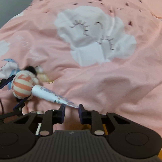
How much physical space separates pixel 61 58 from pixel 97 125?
0.207m

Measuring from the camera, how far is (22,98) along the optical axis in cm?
19.3

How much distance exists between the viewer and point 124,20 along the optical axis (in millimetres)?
185

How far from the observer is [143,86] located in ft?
0.493

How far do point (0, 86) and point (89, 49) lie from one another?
24.8cm

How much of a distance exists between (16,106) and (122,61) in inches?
10.38

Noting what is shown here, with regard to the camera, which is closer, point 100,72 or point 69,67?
point 100,72

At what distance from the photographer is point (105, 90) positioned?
0.614 feet

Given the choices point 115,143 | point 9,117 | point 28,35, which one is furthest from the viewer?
point 28,35

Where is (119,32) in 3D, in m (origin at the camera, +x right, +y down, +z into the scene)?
(0.097, -0.120, 0.196)

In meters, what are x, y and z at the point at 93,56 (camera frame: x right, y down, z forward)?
(0.034, -0.064, 0.239)

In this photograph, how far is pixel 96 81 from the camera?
7.50 inches

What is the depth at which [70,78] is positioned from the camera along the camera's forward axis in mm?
233

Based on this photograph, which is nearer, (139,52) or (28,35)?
(139,52)

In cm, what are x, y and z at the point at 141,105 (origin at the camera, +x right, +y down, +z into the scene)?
(13.0, 4.9, 16.3)

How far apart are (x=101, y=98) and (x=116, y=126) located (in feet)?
0.440

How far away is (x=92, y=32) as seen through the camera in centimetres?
22.6

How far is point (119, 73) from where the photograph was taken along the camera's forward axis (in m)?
0.175

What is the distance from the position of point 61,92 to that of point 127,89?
15.8 cm

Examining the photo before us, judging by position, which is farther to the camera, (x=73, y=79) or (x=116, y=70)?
(x=73, y=79)

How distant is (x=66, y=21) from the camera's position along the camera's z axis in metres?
0.230

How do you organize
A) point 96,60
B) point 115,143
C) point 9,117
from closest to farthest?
1. point 115,143
2. point 9,117
3. point 96,60

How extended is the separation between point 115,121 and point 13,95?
309mm
